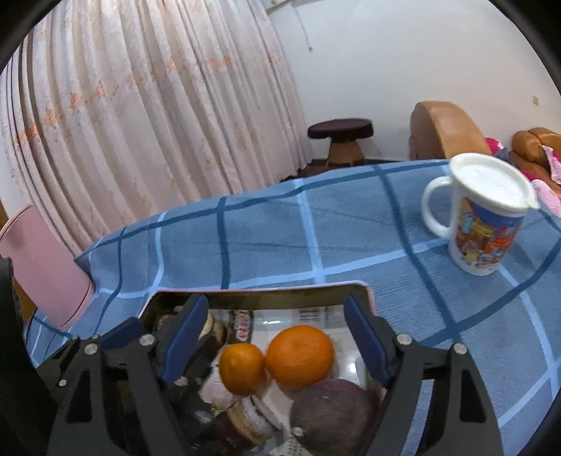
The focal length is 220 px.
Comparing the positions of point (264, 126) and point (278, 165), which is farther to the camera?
point (278, 165)

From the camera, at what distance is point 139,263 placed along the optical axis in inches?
11.23

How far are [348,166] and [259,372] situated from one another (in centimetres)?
196.2

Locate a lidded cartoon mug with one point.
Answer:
[486, 224]

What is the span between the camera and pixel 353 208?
0.745 ft

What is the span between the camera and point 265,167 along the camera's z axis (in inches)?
71.28

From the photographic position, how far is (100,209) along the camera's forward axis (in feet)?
2.621

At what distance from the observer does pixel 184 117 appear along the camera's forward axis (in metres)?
1.054

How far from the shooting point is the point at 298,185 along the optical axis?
0.847 ft

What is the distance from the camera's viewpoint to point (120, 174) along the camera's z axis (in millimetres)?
869

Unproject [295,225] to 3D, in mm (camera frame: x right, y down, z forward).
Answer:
(24, -17, 240)

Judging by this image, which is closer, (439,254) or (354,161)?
(439,254)

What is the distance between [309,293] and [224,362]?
0.082m

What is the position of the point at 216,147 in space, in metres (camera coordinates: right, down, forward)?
(-0.382, -0.617, 1.295)

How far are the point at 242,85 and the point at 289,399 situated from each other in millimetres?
1898

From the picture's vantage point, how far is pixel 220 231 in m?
0.263

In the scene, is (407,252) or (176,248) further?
(176,248)

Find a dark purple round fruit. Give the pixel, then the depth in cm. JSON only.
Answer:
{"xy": [333, 414], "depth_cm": 7.6}

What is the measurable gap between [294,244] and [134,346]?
19.4 centimetres
